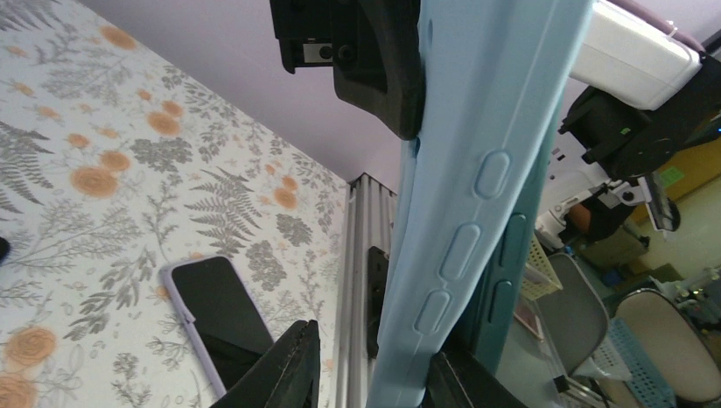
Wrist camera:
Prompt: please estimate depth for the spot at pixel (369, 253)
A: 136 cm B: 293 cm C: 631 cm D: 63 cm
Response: D

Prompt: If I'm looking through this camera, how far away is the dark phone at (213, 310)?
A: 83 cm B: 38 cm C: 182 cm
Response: B

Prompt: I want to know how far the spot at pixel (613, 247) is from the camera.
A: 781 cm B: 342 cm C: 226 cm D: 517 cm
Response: D

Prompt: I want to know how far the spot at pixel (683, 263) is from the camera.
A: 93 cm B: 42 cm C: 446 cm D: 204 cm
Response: C

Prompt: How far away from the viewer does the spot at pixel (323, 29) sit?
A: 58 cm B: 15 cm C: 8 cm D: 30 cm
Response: B

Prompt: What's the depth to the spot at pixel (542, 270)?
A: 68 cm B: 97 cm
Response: B

